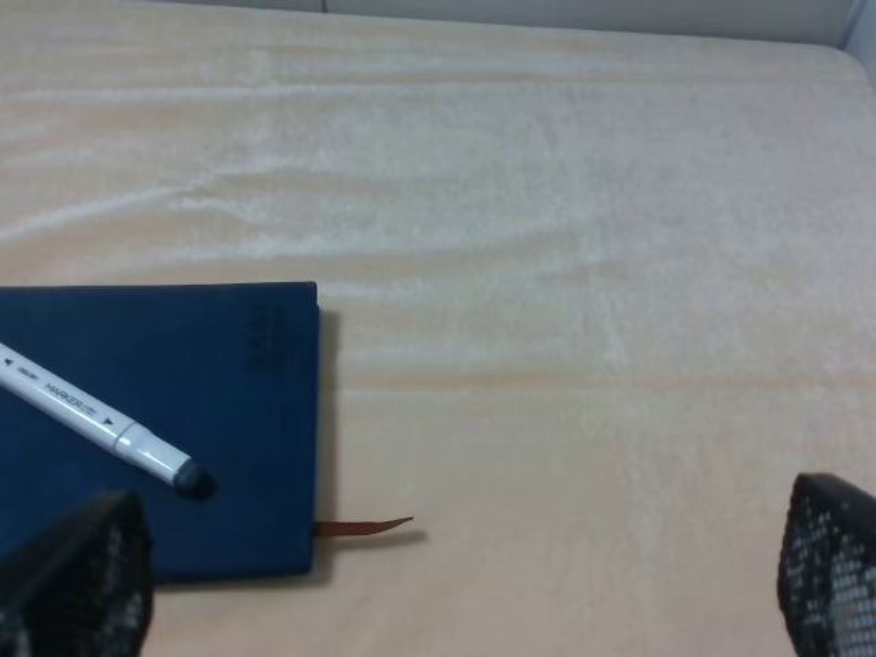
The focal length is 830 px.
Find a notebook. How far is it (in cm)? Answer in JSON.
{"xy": [211, 366], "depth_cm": 40.8}
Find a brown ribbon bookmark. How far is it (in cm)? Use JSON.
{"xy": [323, 530], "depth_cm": 36.8}
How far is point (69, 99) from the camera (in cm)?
55.3
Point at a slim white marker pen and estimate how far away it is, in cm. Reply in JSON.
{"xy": [96, 420], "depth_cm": 36.7}
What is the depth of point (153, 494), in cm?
36.4
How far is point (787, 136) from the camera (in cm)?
57.6
